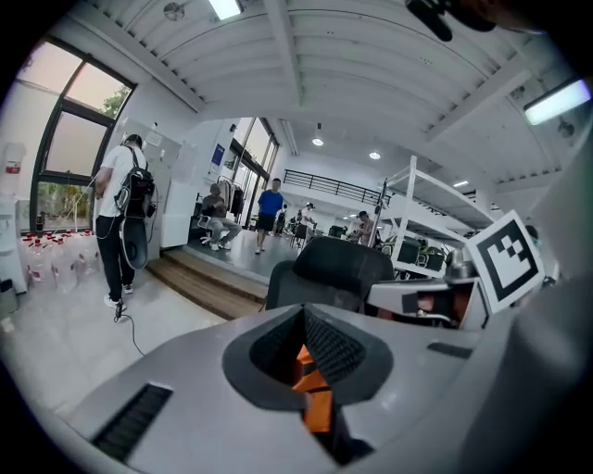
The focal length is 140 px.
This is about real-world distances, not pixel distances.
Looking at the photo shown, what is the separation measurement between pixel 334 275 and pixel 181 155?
2667mm

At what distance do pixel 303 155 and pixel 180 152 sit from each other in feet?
19.270

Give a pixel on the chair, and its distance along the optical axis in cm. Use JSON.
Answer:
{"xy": [328, 274], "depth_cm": 47.5}

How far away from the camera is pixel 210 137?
235.6 cm

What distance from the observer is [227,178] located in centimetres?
355.0

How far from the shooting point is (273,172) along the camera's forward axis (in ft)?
20.016

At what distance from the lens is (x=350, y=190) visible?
6053 mm

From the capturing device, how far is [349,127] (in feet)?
5.233

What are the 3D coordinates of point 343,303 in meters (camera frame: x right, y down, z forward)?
(0.161, 0.248, 0.465)

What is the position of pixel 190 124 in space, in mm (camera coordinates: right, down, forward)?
(-1991, -2039, 1773)

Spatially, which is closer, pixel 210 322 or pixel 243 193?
pixel 210 322

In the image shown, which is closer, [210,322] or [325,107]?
[210,322]

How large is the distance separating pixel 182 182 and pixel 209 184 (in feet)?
3.231

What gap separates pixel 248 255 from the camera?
8.428ft

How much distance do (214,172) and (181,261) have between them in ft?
7.281

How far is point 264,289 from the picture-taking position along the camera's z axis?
5.599 ft

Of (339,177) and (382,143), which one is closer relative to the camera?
(382,143)

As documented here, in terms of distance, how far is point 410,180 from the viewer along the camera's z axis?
3.268ft
